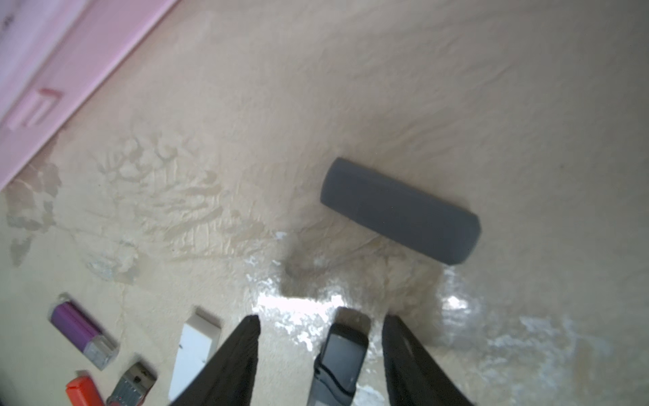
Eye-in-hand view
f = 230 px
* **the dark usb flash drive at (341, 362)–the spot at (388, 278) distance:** 4 cm
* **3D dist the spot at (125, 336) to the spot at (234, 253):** 11 cm
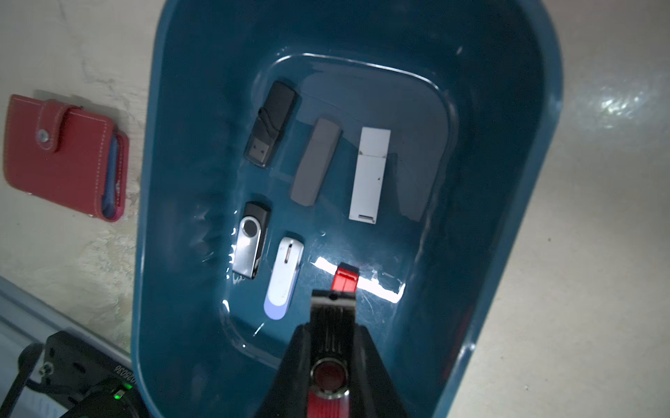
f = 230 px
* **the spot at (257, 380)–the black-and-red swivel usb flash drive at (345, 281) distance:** 9 cm
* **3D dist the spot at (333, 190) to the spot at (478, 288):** 10 cm
